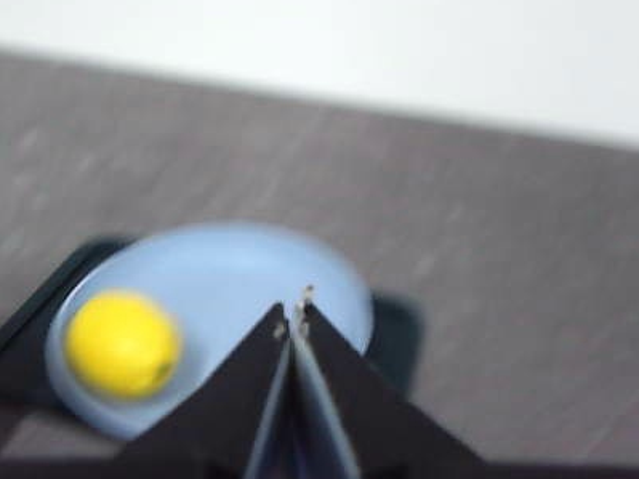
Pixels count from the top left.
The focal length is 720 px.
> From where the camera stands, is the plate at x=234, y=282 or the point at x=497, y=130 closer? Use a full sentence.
For the plate at x=234, y=282 versus the point at x=497, y=130, closer to the camera is the plate at x=234, y=282.
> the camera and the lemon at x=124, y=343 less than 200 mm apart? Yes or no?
no
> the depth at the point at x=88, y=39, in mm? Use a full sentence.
From the lens, the point at x=88, y=39 is about 857 mm away.
